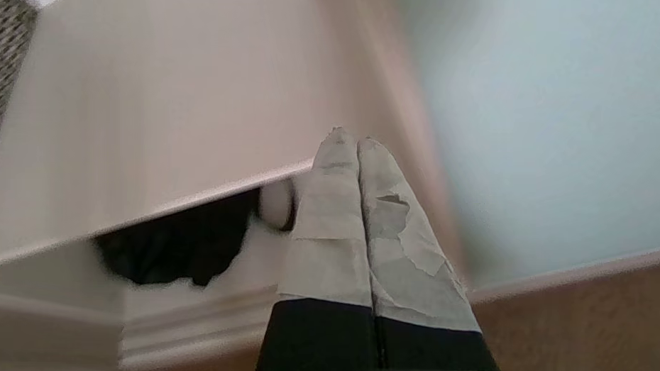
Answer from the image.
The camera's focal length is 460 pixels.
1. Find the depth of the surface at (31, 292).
0.822 meters.
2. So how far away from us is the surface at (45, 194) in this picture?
0.621 meters.
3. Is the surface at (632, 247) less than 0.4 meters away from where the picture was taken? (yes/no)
No.
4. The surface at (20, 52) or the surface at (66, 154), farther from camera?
The surface at (20, 52).
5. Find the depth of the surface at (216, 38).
0.634 meters.
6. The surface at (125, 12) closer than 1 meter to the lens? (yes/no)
Yes.
